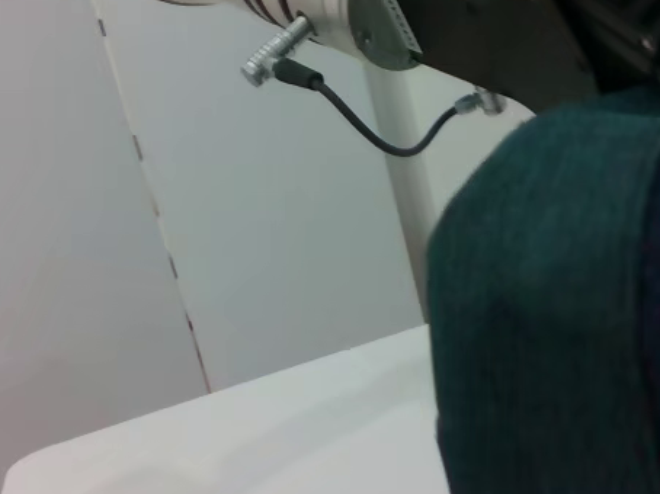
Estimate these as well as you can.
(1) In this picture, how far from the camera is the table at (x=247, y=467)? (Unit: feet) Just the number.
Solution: 2
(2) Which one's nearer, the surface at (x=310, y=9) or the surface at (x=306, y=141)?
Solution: surface at (x=310, y=9)
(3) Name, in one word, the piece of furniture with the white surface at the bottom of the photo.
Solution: Table
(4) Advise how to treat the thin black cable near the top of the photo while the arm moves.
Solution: Keep it from snagging or being pulled, so that its connectors aren't strained.
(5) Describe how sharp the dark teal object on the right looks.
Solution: It looks blurry and out of focus.
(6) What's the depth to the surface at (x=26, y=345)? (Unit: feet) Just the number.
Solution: 4
